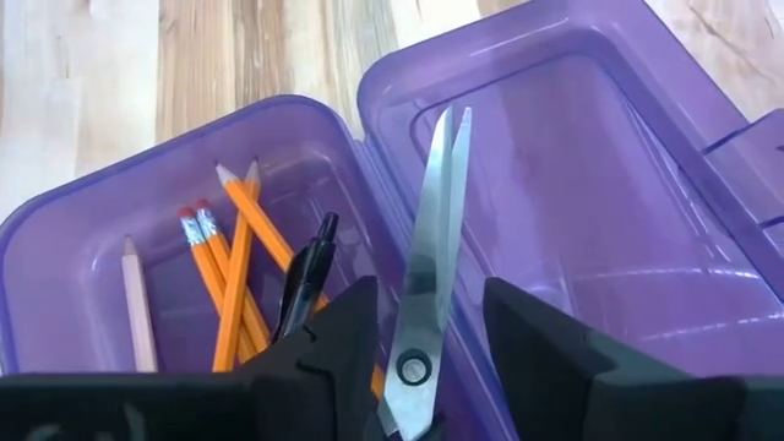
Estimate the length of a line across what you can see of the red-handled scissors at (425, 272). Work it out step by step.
Actual size ≈ 1.6 cm
Edge pixels: (406, 269), (454, 277)
Size in pixels = √((454 - 406)² + (277 - 269)²) = 49 px
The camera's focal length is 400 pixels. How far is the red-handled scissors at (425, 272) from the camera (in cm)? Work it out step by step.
Depth = focal length × actual size / size in pixels = 400 × 1.6 / 49 = 13.1 cm
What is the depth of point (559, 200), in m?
0.171
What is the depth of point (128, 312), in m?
0.174
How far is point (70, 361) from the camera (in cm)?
15.6
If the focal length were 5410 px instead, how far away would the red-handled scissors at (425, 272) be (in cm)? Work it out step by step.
Depth = focal length × actual size / size in pixels = 5410 × 1.6 / 49 = 176.7 cm
